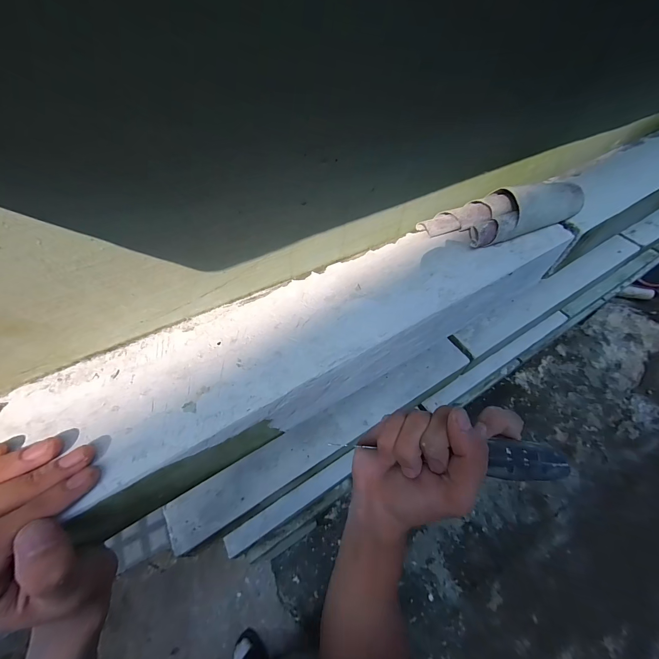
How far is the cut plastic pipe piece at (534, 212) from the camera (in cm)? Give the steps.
Opposite edges: (495, 218), (583, 204)
True size ≈ 9.3 cm
Size in the image = √((583 - 495)² + (218 - 204)²) = 89 px
Focal length ≈ 300 px
Distance = focal length · true size / size in the image = 300 · 9.3 / 89 = 31.3 cm
